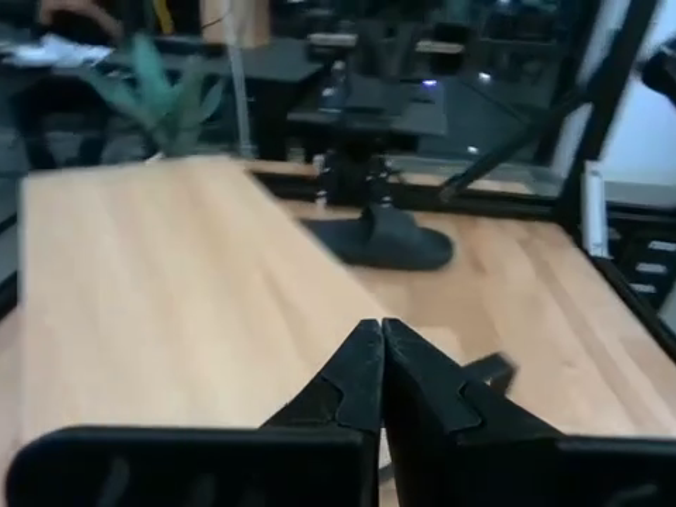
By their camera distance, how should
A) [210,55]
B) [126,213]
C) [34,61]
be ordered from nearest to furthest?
[126,213]
[210,55]
[34,61]

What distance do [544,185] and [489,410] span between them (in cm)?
83.1

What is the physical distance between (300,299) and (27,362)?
149mm

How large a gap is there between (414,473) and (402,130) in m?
0.98

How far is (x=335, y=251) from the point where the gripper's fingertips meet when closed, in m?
0.49

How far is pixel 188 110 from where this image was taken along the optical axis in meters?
0.59

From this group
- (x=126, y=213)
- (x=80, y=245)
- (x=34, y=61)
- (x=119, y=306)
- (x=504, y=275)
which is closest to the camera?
(x=119, y=306)

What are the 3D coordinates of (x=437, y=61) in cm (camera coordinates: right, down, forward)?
(11.7, -22.6, 53.9)

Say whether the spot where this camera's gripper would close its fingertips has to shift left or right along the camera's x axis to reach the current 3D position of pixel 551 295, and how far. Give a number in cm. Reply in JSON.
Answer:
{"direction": "right", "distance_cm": 26.6}

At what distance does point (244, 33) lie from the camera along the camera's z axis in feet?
3.92

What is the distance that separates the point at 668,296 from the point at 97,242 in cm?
92.4

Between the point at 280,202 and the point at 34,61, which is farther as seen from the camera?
the point at 34,61

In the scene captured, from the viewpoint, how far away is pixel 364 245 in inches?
23.46

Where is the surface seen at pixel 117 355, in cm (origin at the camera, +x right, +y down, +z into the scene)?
(-11.4, 5.3, 23.4)

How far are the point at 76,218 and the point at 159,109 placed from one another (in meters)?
0.29

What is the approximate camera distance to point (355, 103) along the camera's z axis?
27.30 inches

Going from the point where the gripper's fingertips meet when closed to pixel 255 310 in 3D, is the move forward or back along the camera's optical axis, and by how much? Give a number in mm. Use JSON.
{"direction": "forward", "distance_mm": 166}

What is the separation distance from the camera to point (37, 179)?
409 mm

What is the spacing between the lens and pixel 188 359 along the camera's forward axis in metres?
0.24

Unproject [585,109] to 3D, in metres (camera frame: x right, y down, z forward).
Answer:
(0.388, -0.226, 0.714)

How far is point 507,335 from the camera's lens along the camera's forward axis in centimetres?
50.8

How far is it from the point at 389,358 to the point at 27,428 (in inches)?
7.42

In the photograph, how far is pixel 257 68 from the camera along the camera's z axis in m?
1.03

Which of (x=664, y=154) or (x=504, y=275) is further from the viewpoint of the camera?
(x=664, y=154)

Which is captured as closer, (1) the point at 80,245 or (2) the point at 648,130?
(1) the point at 80,245

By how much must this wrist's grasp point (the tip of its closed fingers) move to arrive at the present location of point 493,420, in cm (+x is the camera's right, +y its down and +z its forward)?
(1.1, 0.1, -5.0)

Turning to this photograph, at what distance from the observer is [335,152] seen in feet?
2.50
